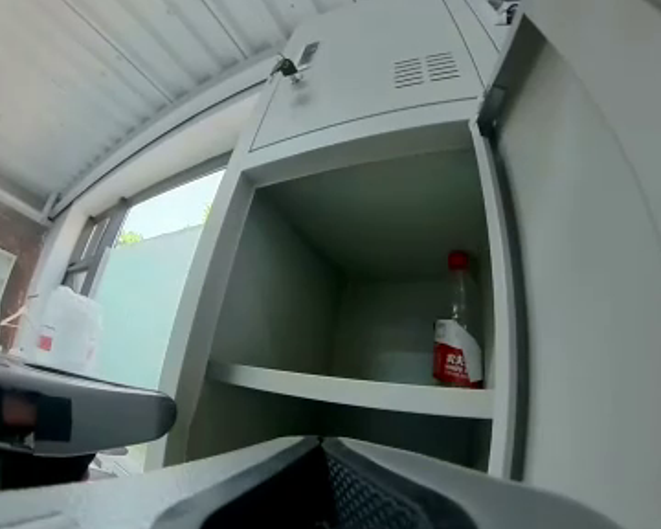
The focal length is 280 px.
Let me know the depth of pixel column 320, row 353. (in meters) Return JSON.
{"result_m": 0.523}
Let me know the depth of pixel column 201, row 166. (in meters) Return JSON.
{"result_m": 1.983}
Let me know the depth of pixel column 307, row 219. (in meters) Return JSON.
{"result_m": 0.418}
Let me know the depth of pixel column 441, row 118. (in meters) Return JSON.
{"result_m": 0.223}
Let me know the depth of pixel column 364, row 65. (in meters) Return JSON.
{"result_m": 0.315}
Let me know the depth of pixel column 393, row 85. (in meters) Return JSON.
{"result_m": 0.272}
